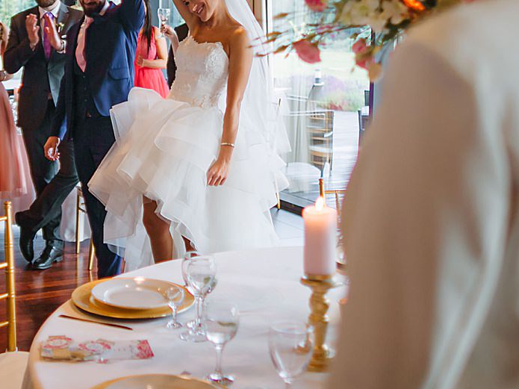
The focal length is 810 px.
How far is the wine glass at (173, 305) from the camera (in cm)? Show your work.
Edge pixels: (176, 284), (172, 328)
Actual size ~ 10.0 cm
Apparent size = sqrt((176 - 172)**2 + (328 - 284)**2) = 44 px
Distance = focal length * actual size / apparent size = 810 * 10.0 / 44 = 184.1 cm
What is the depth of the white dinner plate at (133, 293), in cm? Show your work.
Edge pixels: (92, 288), (173, 287)
Actual size ~ 18.7 cm
Apparent size = sqrt((173 - 92)**2 + (288 - 287)**2) = 81 px
Distance = focal length * actual size / apparent size = 810 * 18.7 / 81 = 187.0 cm
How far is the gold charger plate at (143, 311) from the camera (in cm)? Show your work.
Edge pixels: (70, 298), (194, 298)
Actual size ~ 26.9 cm
Apparent size = 194 - 70 = 124 px
Distance = focal length * actual size / apparent size = 810 * 26.9 / 124 = 175.7 cm
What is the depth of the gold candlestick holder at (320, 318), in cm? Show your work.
Edge pixels: (317, 276), (324, 371)
Actual size ~ 17.7 cm
Apparent size = sqrt((324 - 317)**2 + (371 - 276)**2) = 95 px
Distance = focal length * actual size / apparent size = 810 * 17.7 / 95 = 150.9 cm
